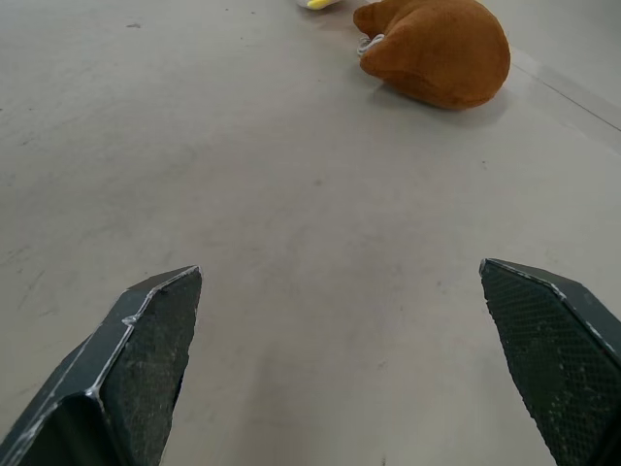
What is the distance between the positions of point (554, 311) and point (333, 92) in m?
0.194

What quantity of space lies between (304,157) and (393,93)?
3.35 inches

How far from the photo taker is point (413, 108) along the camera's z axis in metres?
0.236

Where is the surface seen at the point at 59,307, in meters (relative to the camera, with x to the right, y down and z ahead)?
(-0.092, 0.028, 0.141)

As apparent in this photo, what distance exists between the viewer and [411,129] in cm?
22.4

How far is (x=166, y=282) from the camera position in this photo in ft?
0.265

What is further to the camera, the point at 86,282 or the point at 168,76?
the point at 168,76

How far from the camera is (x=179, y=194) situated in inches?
6.99

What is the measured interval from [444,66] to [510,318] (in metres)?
0.177

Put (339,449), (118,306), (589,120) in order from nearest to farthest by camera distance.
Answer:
1. (118,306)
2. (339,449)
3. (589,120)

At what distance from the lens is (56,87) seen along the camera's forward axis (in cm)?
20.9

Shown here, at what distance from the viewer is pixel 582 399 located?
0.213 feet

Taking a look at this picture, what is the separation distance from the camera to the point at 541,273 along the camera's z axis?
0.082 metres

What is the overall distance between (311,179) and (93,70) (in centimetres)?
14.7

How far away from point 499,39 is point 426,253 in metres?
0.140

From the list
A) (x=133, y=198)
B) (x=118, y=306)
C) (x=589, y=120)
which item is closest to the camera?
(x=118, y=306)

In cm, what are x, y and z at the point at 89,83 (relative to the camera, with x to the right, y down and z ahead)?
(-12.2, -8.5, 21.4)

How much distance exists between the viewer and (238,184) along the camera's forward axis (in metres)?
0.185

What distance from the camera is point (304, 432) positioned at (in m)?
0.123

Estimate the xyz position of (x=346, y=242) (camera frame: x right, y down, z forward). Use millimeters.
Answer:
(19, 4, 173)

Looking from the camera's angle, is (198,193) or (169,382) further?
(198,193)

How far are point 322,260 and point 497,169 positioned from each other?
0.122 meters
